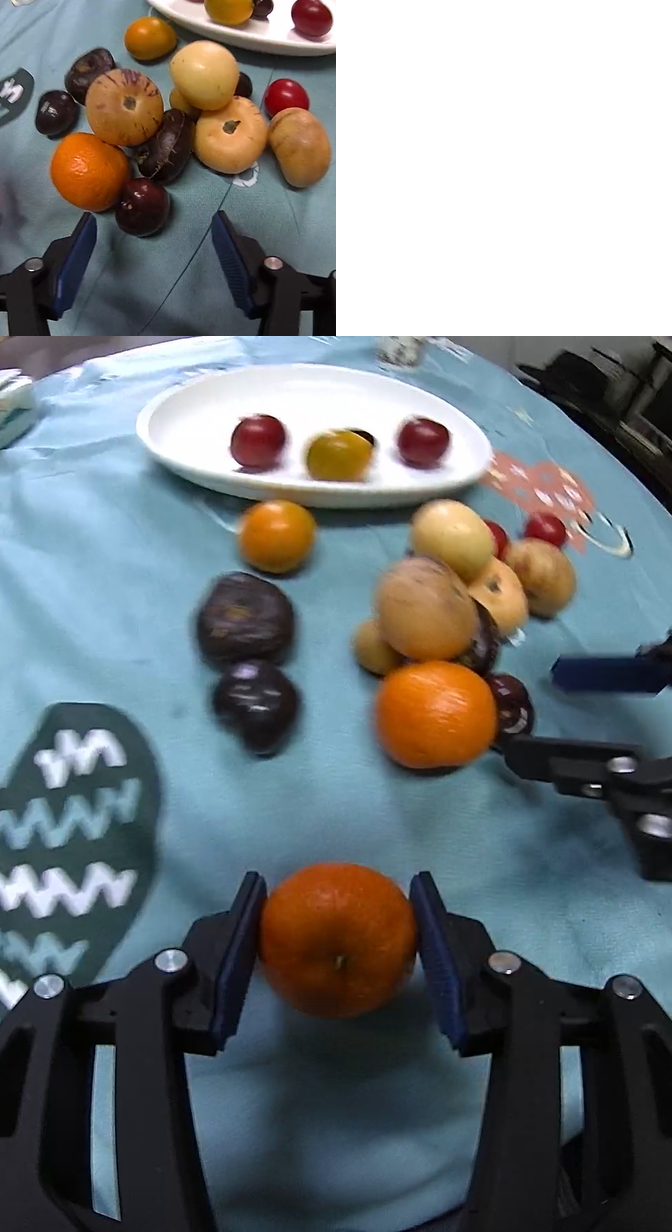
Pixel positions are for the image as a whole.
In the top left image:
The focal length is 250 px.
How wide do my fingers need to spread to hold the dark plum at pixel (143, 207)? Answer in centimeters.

About 2.8cm, judging by the image.

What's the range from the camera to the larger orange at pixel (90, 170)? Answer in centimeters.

It's about 12.1cm away.

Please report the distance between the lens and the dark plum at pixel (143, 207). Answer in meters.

The dark plum at pixel (143, 207) sits about 0.122m away.

